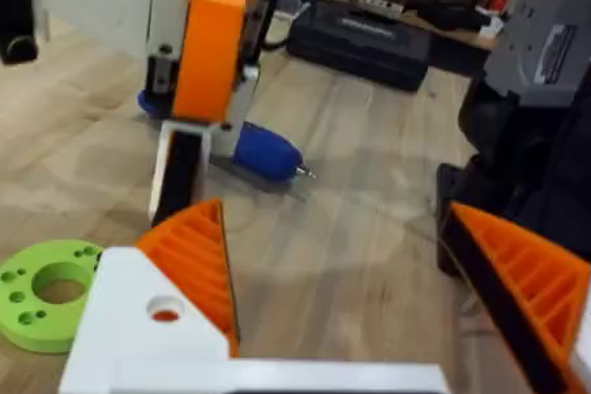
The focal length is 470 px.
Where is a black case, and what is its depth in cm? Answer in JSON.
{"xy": [360, 38], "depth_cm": 71.2}
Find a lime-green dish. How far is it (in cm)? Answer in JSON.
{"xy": [47, 294], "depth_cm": 33.2}
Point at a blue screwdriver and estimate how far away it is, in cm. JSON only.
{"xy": [262, 150], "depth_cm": 45.5}
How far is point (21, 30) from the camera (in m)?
0.310
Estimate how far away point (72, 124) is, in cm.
51.0
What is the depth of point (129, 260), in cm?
15.1
